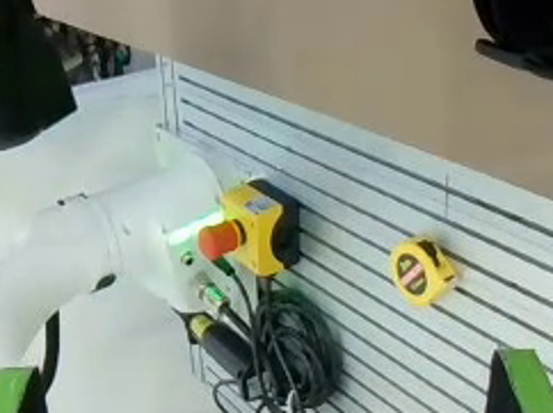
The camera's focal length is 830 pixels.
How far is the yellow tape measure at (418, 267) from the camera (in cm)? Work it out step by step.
Physical span ~ 5.7 cm
Edges: (399, 245), (440, 294)
Span in the image = sqrt((440 - 399)**2 + (294 - 245)**2) = 64 px
Distance = focal length * physical span / span in the image = 830 * 5.7 / 64 = 73.9 cm
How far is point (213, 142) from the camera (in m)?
1.015
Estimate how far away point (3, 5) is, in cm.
55.2
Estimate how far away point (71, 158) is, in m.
2.104
